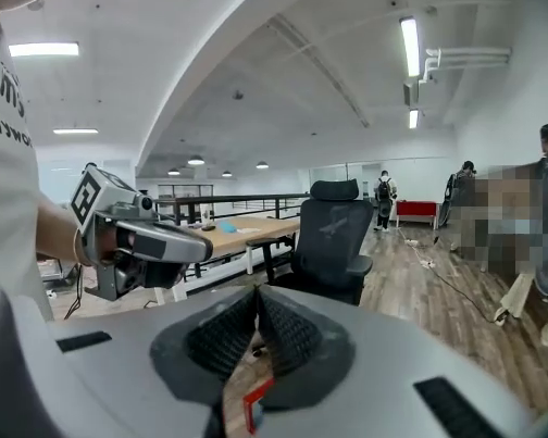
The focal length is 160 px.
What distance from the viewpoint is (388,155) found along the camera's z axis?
467.4 centimetres

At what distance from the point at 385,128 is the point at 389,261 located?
15.516 ft

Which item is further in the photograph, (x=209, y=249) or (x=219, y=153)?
(x=219, y=153)

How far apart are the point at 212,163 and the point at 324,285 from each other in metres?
5.309

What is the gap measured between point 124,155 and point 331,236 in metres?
6.167

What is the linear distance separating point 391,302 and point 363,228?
1020mm

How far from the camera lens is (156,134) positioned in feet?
7.079

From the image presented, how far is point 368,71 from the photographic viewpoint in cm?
229.4

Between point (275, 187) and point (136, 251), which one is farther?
point (275, 187)

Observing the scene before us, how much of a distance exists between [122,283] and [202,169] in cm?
569.4

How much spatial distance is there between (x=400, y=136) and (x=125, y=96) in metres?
7.226

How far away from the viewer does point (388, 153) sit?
15.324 ft

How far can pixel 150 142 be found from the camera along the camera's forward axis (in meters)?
2.499

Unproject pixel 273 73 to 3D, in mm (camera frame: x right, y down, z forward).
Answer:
(46, -2666, 2386)

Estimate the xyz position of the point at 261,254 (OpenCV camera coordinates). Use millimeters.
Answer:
(-182, 538, 2436)

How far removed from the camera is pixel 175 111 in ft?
5.280

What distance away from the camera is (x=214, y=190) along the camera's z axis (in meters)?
5.338

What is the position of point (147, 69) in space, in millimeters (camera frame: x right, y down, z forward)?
(-1793, -2156, 1409)

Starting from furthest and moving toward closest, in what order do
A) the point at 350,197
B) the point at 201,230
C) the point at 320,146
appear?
1. the point at 320,146
2. the point at 201,230
3. the point at 350,197

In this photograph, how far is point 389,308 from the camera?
127.9cm

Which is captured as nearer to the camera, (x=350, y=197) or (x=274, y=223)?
(x=350, y=197)

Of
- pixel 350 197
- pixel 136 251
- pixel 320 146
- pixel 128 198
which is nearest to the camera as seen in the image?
pixel 136 251

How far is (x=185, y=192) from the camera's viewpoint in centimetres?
531.7
